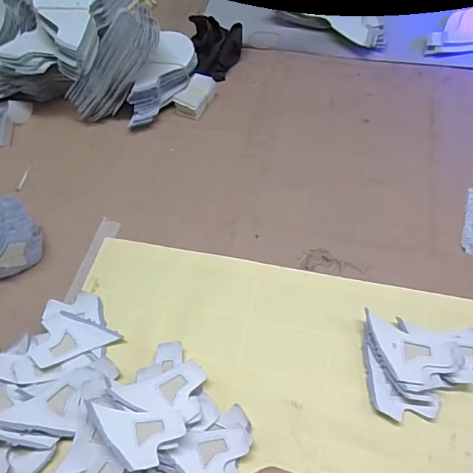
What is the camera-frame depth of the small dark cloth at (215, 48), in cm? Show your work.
Opposite edges: (214, 18), (215, 81)
Physical size across the line of sight ~ 8.9 cm
Apparent size = sqrt((215 - 214)**2 + (81 - 18)**2) = 63 px
Focal length ~ 440 px
Distance from the camera = focal length * physical size / apparent size = 440 * 8.9 / 63 = 62.2 cm
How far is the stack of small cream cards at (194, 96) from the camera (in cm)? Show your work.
Opposite edges: (208, 76), (182, 114)
Physical size across the line of sight ~ 6.2 cm
Apparent size = sqrt((208 - 182)**2 + (114 - 76)**2) = 46 px
Distance from the camera = focal length * physical size / apparent size = 440 * 6.2 / 46 = 59.3 cm
